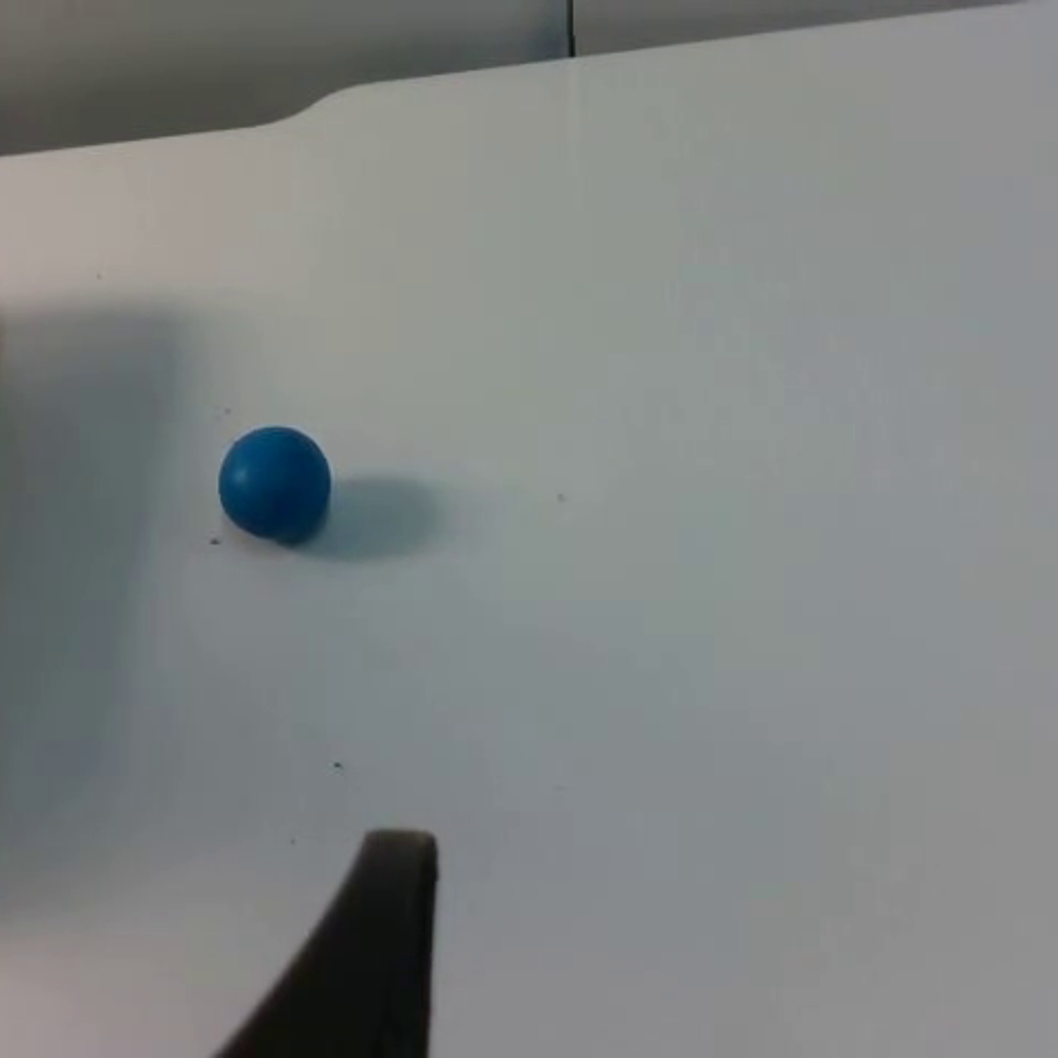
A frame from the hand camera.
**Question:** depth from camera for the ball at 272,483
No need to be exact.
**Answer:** 18 in

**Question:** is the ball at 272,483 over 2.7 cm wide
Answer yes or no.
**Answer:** Yes

